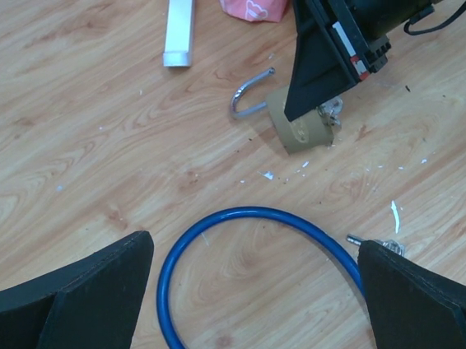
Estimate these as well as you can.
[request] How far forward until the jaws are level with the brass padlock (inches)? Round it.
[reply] That'd be 8 in.
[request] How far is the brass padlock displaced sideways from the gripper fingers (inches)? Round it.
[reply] Should be 2 in to the right.
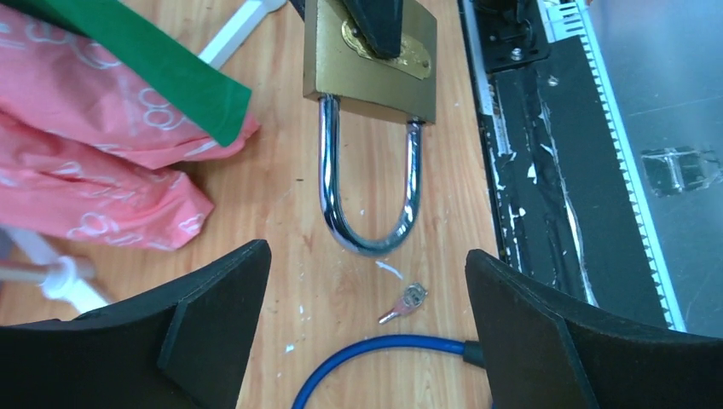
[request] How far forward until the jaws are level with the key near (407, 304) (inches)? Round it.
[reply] That'd be 3 in.
